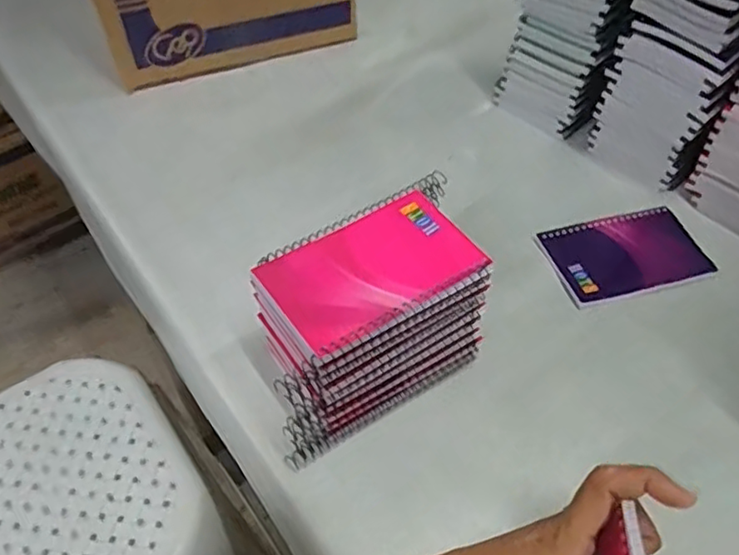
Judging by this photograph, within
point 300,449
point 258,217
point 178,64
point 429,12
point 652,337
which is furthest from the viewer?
point 429,12

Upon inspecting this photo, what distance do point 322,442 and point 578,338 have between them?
21.2 centimetres

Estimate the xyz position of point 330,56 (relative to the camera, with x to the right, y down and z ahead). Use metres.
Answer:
(-0.049, -0.277, 0.770)

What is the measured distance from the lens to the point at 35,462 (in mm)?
685

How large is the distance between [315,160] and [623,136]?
11.99 inches

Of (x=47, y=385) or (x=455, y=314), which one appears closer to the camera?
(x=455, y=314)

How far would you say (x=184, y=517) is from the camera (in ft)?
2.12

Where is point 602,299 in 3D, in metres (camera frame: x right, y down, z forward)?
(0.188, 0.018, 0.497)

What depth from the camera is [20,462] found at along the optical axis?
0.68 metres

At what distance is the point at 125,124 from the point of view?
65.3 cm

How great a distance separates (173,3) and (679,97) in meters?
0.52

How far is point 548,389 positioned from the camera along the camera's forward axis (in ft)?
1.44

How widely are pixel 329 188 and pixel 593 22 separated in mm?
292

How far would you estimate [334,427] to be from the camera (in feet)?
1.33

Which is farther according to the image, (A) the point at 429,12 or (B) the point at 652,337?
(A) the point at 429,12

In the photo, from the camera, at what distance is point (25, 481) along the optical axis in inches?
26.18

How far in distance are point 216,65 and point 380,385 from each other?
49.2cm

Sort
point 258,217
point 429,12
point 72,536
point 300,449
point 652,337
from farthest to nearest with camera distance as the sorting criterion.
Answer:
point 429,12 > point 72,536 > point 258,217 > point 652,337 > point 300,449

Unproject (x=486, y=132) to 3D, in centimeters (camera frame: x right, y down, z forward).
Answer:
(13.1, -16.3, 68.7)

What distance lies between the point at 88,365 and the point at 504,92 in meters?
0.59

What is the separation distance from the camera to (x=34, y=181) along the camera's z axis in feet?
4.96

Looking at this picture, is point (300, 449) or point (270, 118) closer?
point (300, 449)

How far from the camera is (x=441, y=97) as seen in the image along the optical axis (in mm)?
734
